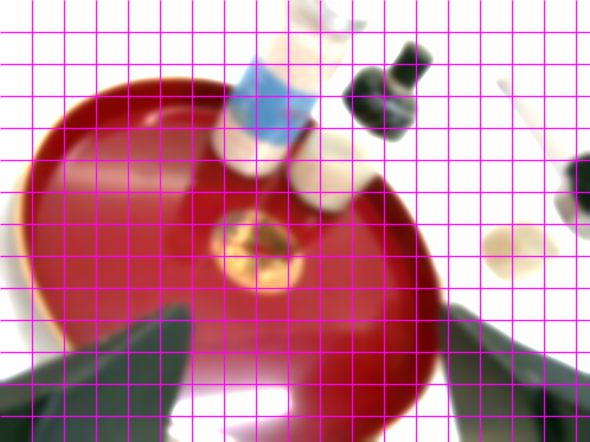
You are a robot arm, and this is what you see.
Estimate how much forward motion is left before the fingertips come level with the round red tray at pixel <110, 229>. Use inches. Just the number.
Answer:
4.9
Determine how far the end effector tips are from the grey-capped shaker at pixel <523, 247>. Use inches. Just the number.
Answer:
10.5
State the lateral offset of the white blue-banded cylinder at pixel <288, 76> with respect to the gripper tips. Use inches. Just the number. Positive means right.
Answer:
-0.8
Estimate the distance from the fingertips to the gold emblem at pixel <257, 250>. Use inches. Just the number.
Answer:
8.3
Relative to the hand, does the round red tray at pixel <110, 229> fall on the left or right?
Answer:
left
